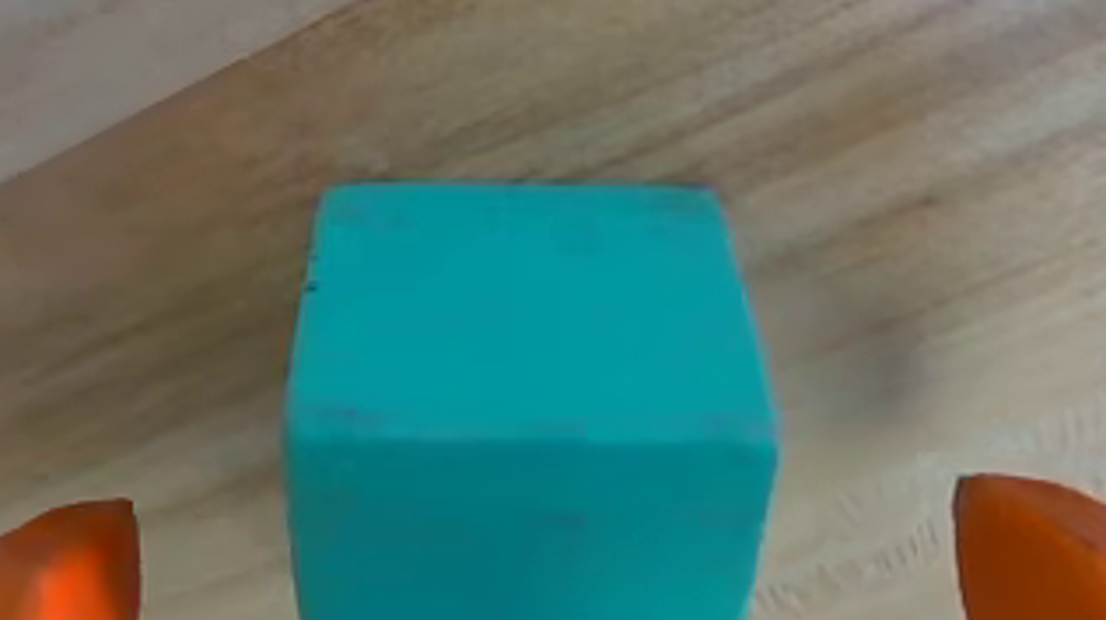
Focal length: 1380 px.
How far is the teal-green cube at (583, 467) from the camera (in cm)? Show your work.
True size ≈ 3.9 cm
Edges: (288, 467), (775, 467)
Size in pixels = 775 − 288 = 487 px
Distance from the camera = focal length × true size / size in pixels = 1380 × 3.9 / 487 = 11.1 cm
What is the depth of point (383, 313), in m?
0.122
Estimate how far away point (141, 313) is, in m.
0.151
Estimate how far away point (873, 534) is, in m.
0.173
